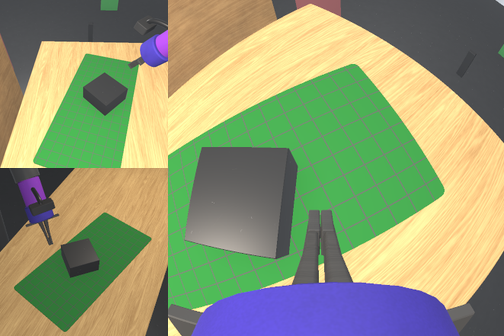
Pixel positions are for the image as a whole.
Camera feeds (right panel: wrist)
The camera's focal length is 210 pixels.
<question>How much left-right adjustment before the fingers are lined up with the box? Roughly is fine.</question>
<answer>The sideways correction needed to align the end effector with the box is 7 centimeters to the left.</answer>
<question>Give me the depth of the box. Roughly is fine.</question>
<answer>The box has a depth from the camera of 21 centimeters.</answer>
